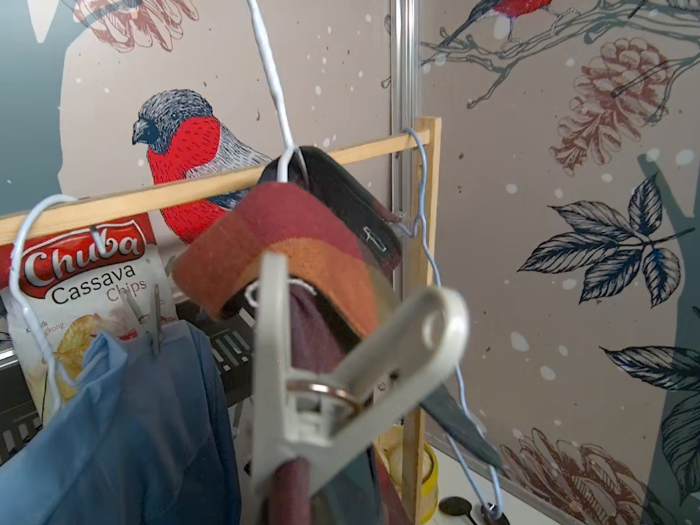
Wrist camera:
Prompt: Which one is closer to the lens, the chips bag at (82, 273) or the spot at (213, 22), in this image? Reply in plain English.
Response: Out of the chips bag at (82, 273) and the spot at (213, 22), closest to the camera is the chips bag at (82, 273).

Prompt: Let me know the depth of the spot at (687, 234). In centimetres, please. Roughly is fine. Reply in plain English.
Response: The estimated depth of the spot at (687, 234) from the camera is 64cm.

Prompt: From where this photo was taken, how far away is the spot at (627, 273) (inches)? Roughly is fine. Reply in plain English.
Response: In camera coordinates, the spot at (627, 273) has a depth of 27in.

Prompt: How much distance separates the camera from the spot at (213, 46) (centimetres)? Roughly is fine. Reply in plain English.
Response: The spot at (213, 46) lies at roughly 58cm from the camera.

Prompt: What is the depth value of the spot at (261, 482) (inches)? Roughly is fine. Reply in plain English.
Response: Measured from the camera, the spot at (261, 482) is 3in away.

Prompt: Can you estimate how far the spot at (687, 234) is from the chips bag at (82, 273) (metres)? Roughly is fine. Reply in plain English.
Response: The estimated distance from the spot at (687, 234) to the chips bag at (82, 273) is 0.73m.

